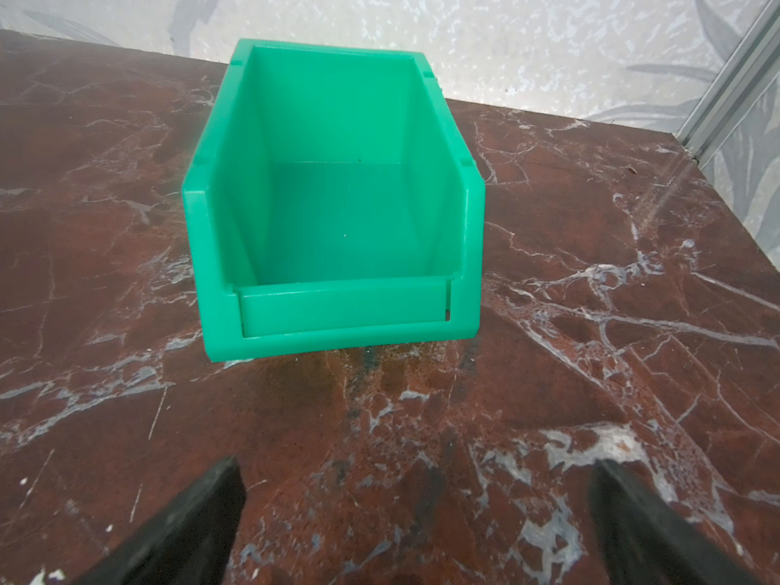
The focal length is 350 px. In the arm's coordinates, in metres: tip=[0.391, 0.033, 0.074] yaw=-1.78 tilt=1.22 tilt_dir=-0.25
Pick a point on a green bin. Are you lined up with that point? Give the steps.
Green bin: pixel (335, 184)
Spot straight below the gripper: (390, 524)
Offset right in the image ≈ -0.048 m
Offset up in the image ≈ 0.199 m
Image right, in the arm's axes = (cos(yaw), sin(yaw)) = (cos(-1.78), sin(-1.78)) = (-0.208, -0.978)
Image up, in the arm's axes = (-sin(yaw), cos(yaw)) = (0.978, -0.208)
Move = offset right × image right + offset up × image up = -0.048 × (-0.208, -0.978) + 0.199 × (0.978, -0.208) = (0.205, 0.006) m
Goal = tip + move = (0.391, 0.033) + (0.205, 0.006) = (0.596, 0.039) m
Length of the move = √(0.205² + 0.006²) = 0.205 m
Lined up (within 0.02 m)? 0.205 ≥ 0.02, so no
